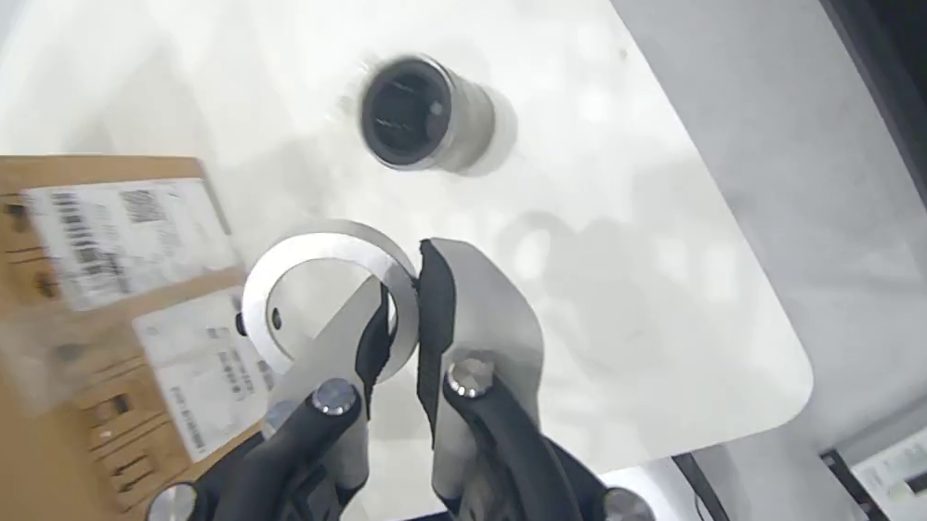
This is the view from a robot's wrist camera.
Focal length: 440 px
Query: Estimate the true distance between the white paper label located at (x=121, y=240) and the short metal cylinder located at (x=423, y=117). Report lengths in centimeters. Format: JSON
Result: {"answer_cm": 20.4}
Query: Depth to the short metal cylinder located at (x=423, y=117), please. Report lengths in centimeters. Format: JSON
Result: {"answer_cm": 25.4}
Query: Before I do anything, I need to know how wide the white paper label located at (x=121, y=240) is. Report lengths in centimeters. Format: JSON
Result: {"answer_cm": 7.4}
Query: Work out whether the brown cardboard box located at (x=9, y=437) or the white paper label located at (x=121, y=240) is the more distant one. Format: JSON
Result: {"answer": "white paper label"}
